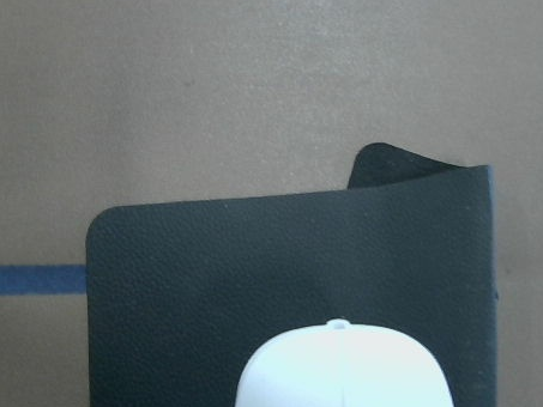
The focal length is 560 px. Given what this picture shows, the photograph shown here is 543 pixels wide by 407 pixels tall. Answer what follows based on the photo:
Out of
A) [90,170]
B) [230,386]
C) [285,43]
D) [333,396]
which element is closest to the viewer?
[333,396]

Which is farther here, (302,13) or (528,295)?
(302,13)

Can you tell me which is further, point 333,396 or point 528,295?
point 528,295

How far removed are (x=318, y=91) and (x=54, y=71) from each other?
10.1 centimetres

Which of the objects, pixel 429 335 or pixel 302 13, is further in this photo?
pixel 302 13

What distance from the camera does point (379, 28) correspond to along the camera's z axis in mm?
238

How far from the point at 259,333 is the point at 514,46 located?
0.17 meters

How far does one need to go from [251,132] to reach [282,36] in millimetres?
46

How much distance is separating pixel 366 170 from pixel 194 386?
0.10 meters

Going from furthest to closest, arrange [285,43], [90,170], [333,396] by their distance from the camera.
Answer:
[285,43], [90,170], [333,396]

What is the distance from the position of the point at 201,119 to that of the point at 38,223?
6.9 centimetres

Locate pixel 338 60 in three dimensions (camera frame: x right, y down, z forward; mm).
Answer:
(28, -60, 231)

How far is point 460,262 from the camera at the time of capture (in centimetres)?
19.4

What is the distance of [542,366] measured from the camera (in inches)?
7.93

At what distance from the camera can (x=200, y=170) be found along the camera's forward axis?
0.21m

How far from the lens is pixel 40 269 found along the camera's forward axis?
0.634ft

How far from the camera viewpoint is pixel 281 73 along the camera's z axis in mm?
226

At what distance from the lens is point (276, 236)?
199 millimetres

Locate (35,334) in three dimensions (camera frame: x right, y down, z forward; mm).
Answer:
(-77, 43, 187)

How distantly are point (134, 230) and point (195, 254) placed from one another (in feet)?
0.07

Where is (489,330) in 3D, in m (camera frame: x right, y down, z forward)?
(0.075, 0.044, 0.187)

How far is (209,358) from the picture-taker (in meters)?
0.18

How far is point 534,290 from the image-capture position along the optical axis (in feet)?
0.69
